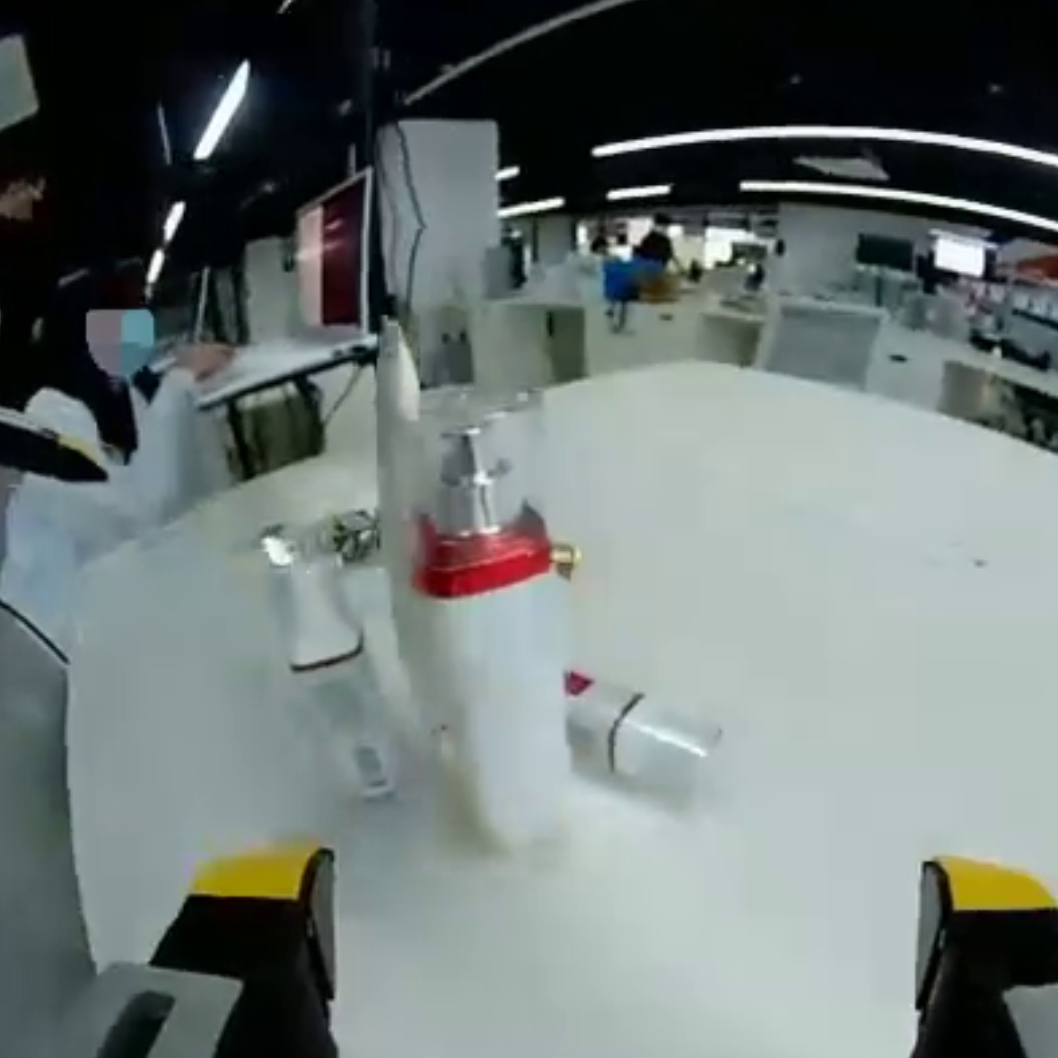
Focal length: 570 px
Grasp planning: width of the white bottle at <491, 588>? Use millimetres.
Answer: 39 millimetres.
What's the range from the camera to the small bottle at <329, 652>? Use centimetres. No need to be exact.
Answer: 18 centimetres.
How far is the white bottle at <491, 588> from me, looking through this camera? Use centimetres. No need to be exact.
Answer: 15 centimetres.
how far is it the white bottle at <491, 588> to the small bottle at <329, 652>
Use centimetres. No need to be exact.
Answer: 8 centimetres.
